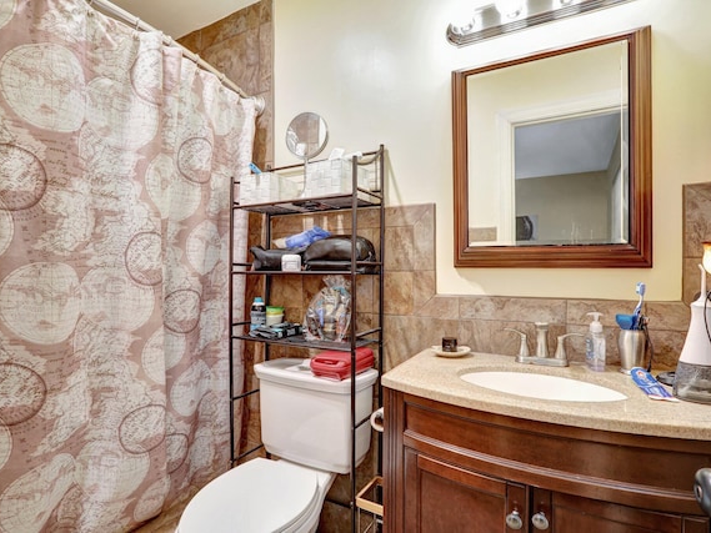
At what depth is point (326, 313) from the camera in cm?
151

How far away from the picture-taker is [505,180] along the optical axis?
1373mm

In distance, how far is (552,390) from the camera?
1158 millimetres

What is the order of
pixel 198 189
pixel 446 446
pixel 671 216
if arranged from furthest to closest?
1. pixel 198 189
2. pixel 671 216
3. pixel 446 446

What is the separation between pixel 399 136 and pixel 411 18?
0.48 metres

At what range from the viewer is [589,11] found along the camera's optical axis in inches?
49.6

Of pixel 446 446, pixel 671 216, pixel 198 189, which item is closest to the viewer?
pixel 446 446

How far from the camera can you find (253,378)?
6.15 feet

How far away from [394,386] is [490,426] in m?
0.26

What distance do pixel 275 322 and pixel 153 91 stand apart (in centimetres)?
104

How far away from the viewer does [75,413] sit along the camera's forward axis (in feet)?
3.88

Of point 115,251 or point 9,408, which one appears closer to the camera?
point 9,408

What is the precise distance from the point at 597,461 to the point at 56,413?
1.48 m

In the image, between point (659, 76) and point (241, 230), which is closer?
point (659, 76)

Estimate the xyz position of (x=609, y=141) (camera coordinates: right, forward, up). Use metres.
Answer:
(0.82, 1.24, 0.40)

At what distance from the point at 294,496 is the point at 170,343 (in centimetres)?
78

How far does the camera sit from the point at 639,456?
786 millimetres

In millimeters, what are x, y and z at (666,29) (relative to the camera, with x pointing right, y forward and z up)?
(948, 1182, 725)

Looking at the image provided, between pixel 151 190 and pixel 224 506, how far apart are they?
112cm

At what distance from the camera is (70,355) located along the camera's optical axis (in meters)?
1.16

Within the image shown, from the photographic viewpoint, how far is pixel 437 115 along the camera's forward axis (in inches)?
58.1

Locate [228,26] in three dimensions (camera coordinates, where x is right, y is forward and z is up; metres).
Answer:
(-0.70, 2.02, 1.31)
